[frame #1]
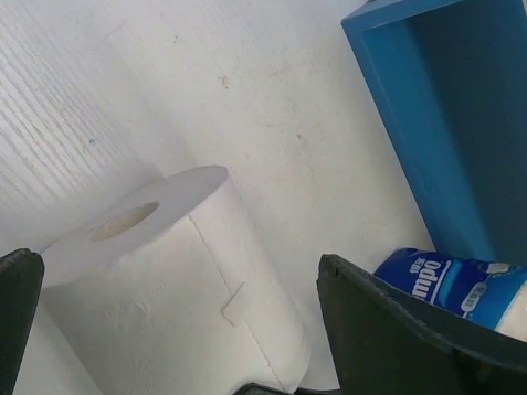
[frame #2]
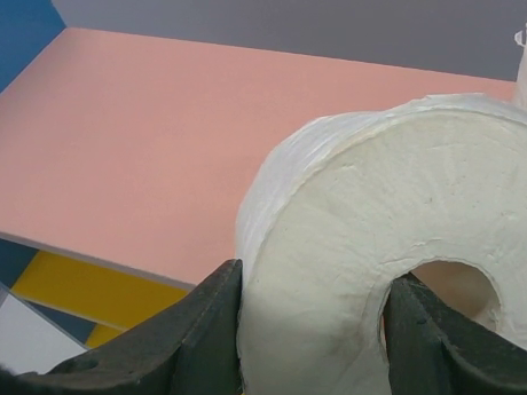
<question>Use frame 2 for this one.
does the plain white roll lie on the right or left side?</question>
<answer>right</answer>
